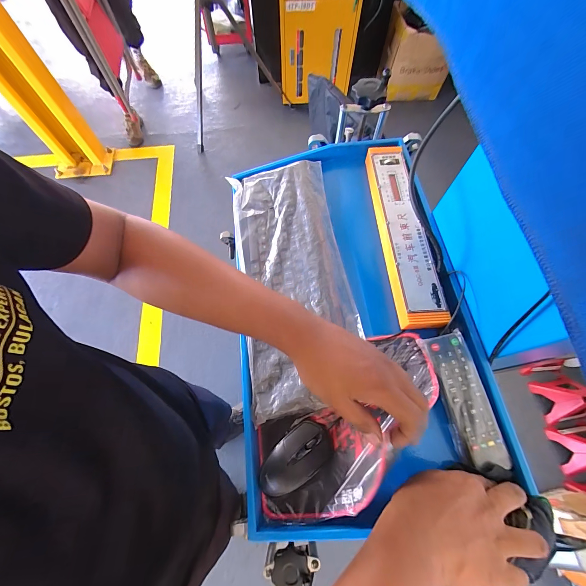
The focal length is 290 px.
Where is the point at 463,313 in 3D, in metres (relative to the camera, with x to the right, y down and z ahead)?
(0.242, 0.029, 0.406)

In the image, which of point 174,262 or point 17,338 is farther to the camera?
point 174,262

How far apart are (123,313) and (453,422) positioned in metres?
1.530

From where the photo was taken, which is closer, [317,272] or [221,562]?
[317,272]

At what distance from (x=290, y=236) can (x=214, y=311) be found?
22.7cm

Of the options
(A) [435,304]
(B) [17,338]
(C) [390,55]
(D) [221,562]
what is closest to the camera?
(B) [17,338]

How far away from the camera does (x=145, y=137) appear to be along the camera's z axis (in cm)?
197.9

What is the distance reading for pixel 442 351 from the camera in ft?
1.259

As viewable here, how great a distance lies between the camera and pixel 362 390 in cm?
25.7

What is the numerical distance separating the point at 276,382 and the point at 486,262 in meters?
0.425

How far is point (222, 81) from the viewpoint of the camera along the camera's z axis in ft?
7.549

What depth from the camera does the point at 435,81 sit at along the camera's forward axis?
196.9cm

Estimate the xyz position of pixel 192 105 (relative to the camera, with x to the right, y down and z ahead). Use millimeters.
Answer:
(-752, -1397, 2134)

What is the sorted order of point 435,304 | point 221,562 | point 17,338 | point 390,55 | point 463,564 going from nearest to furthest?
point 17,338 < point 463,564 < point 435,304 < point 221,562 < point 390,55

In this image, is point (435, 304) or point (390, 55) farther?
point (390, 55)

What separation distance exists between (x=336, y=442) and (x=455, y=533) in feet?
0.530

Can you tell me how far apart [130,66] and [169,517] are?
2575 millimetres

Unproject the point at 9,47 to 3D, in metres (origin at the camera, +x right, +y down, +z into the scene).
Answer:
(-1.302, -1.128, 1.313)

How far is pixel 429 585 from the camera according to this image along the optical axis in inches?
8.67

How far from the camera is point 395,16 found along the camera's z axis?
68.49 inches

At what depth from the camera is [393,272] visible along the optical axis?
43.5cm

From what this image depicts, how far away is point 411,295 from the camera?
1.348 ft

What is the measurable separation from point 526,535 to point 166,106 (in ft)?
9.091
